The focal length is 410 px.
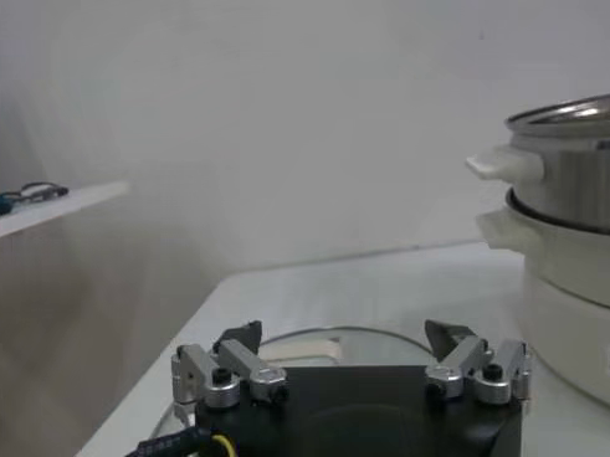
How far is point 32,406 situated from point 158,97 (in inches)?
29.76

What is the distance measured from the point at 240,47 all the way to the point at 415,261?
44.1cm

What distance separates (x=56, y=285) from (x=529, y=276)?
848 mm

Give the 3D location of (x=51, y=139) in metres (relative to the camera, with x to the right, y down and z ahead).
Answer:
(-0.454, -0.159, 0.748)

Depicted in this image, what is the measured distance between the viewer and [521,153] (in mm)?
301

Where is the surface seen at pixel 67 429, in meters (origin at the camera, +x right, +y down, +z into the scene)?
(-0.538, 0.455, 0.937)

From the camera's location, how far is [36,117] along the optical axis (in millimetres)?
741

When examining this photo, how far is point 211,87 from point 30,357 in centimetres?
70.2

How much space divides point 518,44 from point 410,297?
1.345 feet

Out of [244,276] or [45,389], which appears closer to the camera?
[244,276]

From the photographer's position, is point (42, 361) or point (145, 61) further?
point (42, 361)

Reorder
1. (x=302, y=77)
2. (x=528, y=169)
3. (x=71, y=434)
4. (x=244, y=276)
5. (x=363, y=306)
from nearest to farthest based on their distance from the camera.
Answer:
1. (x=528, y=169)
2. (x=363, y=306)
3. (x=302, y=77)
4. (x=244, y=276)
5. (x=71, y=434)

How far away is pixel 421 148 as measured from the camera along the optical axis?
655 millimetres

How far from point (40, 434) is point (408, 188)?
989 mm

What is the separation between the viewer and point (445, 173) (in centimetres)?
66.1

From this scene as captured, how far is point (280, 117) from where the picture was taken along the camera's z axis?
676mm

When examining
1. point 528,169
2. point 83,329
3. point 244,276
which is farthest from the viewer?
point 83,329

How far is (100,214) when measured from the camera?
2.539 ft

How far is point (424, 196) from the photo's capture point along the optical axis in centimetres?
67.6

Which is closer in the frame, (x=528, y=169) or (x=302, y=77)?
(x=528, y=169)

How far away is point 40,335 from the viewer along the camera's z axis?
0.87 meters

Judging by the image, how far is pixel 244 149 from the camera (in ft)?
2.30

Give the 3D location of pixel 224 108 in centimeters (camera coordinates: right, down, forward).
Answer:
(-13.4, -19.9, 68.7)
